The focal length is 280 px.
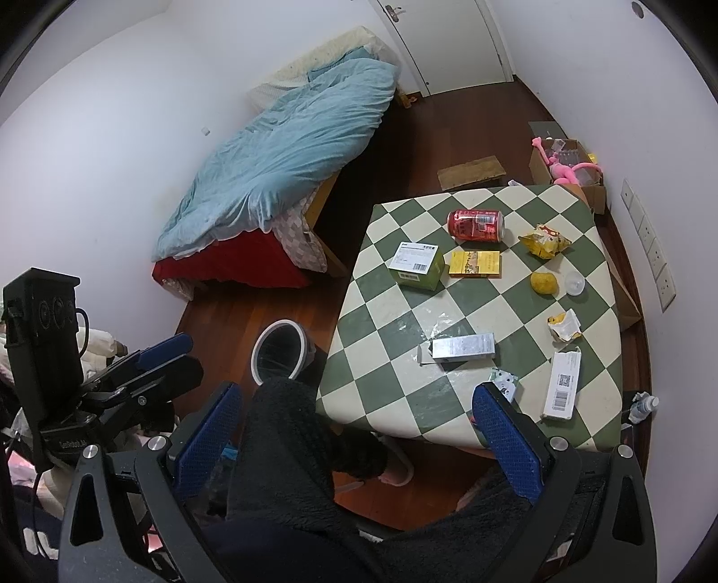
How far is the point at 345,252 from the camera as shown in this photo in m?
1.420

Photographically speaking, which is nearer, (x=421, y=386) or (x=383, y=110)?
(x=421, y=386)

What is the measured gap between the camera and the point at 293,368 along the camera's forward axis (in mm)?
1108

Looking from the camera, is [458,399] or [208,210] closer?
[458,399]

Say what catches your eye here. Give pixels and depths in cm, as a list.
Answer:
- white box (562, 386): 31.7 cm
- red can (477, 224): 49.3 cm
- green-and-white checkered table (386, 323): 55.3 cm
- green-sided box (418, 265): 52.5 cm
- silver carton (462, 345): 43.2 cm
- white-rimmed bin (279, 352): 107.5 cm

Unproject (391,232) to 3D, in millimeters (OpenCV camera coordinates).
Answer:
(73, -181, 675)

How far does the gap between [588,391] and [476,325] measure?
23.2cm

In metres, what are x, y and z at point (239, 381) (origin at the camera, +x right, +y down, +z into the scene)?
(-0.645, 0.399, 1.328)

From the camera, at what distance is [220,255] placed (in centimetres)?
132.6

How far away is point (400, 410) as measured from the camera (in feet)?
1.482

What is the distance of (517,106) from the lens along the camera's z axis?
1.485 m

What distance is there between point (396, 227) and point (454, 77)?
2.490 m

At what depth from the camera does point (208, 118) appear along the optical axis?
1978mm

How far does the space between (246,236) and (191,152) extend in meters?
1.714

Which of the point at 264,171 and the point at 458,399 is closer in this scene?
the point at 458,399

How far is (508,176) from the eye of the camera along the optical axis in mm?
1207

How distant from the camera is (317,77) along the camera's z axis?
6.247ft

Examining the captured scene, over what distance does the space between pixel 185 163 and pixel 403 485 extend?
111.57 inches
